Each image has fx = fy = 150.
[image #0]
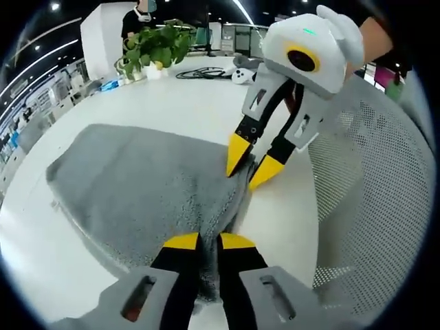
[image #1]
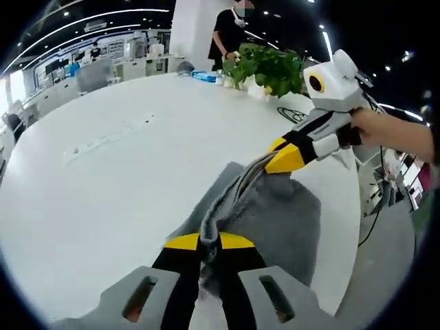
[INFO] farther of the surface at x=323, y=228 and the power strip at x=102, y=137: the power strip at x=102, y=137
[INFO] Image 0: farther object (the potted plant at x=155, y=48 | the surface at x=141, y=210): the potted plant at x=155, y=48
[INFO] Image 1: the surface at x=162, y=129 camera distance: 31.6 centimeters
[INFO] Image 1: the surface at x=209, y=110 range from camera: 42.2 centimeters
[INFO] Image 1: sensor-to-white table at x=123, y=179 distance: 20.4 centimeters
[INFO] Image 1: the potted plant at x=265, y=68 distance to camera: 46.7 centimeters
